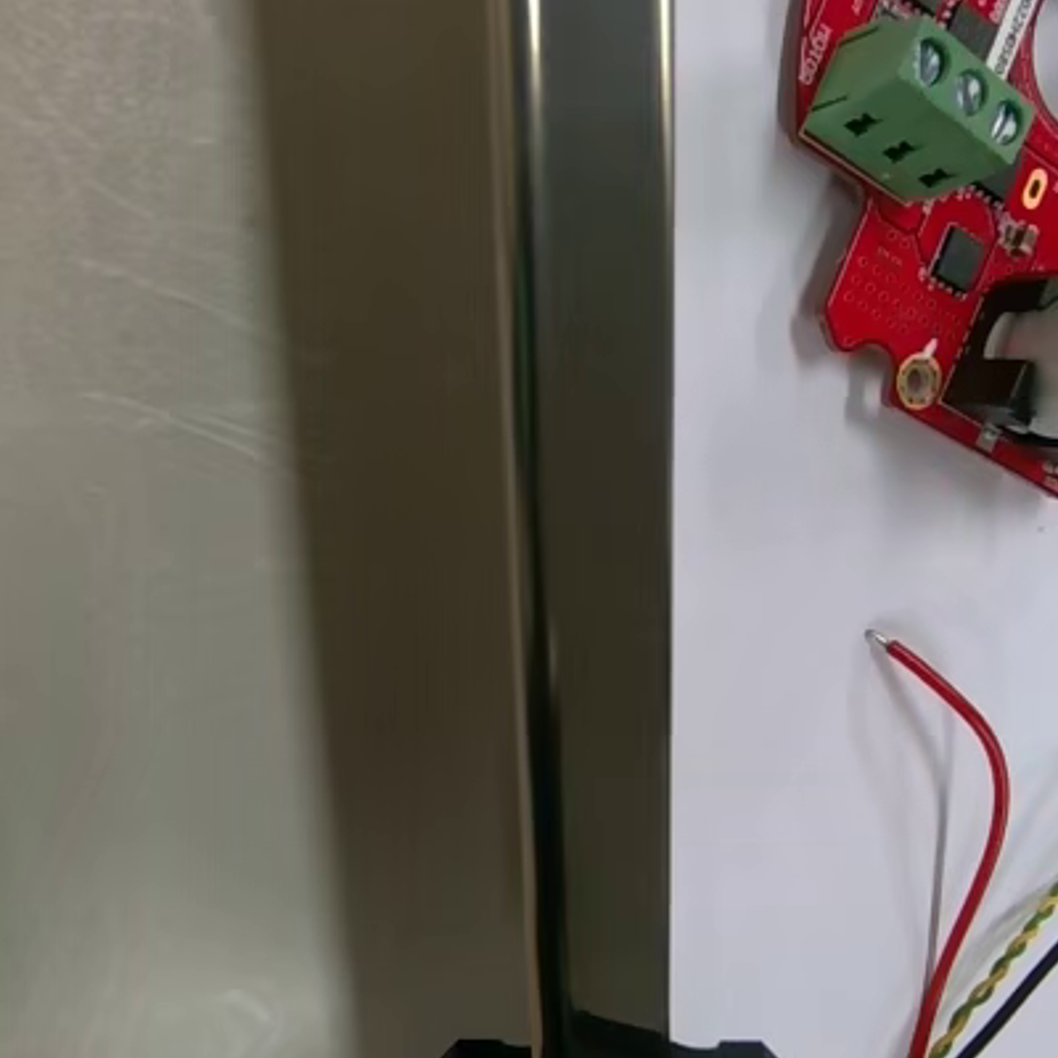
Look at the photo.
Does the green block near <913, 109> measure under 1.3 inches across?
yes
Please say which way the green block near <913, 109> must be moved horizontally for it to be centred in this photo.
left
